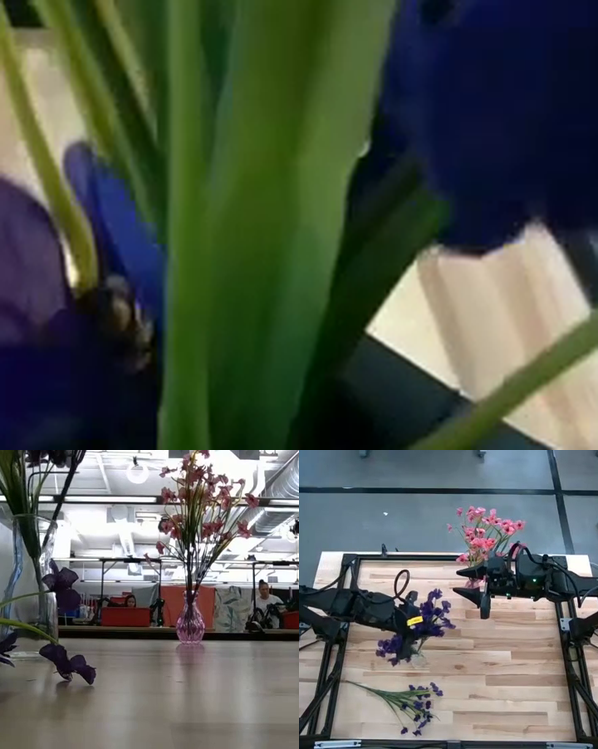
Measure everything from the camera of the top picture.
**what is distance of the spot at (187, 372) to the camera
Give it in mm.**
The camera is 75 millimetres from the spot at (187, 372).

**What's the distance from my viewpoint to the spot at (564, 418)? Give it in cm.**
That's 50.3 centimetres.

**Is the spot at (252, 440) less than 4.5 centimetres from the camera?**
No

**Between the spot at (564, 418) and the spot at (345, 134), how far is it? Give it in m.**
Just about 0.465 metres.

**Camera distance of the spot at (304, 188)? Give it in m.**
0.071 metres from the camera.

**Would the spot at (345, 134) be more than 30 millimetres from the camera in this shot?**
Yes

